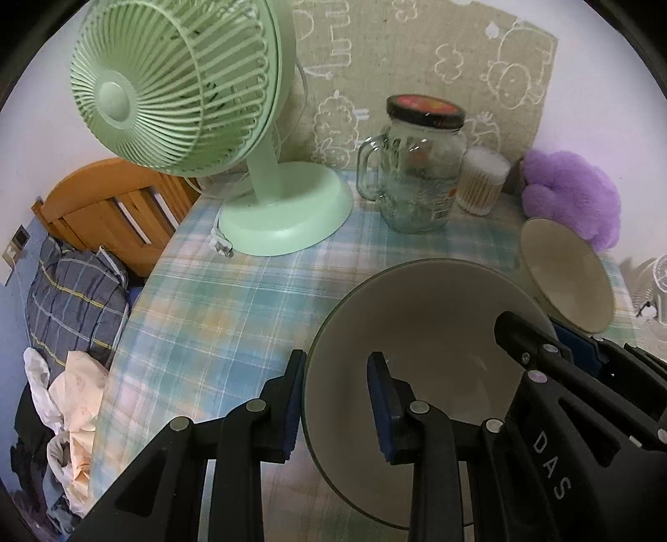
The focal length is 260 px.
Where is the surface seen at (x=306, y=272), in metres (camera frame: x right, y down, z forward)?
(-0.030, -0.018, 0.252)

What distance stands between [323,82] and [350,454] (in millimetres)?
370

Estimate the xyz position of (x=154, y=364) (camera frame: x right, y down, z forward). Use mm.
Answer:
(-184, 75, 205)

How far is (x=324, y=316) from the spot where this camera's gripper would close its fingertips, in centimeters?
9.6

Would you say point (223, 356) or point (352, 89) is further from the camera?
point (352, 89)

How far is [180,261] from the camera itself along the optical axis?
27.5 cm

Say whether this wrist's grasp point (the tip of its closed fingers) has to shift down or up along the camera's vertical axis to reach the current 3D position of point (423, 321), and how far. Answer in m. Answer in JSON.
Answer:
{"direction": "up", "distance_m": 0.018}

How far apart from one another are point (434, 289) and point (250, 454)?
0.109m

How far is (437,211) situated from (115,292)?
84.8cm

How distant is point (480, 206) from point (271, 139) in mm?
261

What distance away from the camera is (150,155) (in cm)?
13.2

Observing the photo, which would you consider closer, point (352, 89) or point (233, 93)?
point (233, 93)

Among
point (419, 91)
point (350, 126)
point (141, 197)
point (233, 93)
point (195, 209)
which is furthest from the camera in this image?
point (141, 197)

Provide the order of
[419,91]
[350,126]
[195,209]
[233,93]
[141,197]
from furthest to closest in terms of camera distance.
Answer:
[141,197], [195,209], [350,126], [419,91], [233,93]

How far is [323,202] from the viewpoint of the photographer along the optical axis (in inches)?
11.08

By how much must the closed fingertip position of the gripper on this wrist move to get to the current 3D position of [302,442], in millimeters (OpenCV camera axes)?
(-25, 80, 37)

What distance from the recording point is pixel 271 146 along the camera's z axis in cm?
23.8

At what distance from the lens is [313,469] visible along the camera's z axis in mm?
156

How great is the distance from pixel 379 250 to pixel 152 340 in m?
0.263

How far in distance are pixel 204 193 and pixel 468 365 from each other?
0.416m

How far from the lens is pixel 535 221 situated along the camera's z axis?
18.5 cm

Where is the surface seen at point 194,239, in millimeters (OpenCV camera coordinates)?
(-186, -68, 295)

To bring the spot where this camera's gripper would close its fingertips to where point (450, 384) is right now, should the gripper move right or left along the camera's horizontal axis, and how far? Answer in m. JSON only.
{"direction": "right", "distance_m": 0.068}

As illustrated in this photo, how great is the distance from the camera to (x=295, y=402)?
0.088 m

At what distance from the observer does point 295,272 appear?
0.254 meters

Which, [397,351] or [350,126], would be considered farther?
[350,126]

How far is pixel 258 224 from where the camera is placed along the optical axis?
0.881 ft
